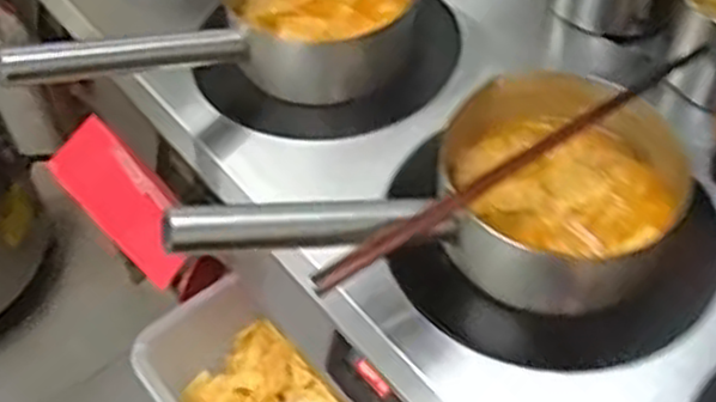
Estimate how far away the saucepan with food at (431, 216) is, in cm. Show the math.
Opposite edges: (162, 219), (699, 53)
Actual size ≈ 45.1 cm
Apparent size = √((699 − 162)² + (219 − 53)²) = 562 px
Focal length ≈ 890 px
Distance from the camera = focal length × actual size / apparent size = 890 × 45.1 / 562 = 71.4 cm
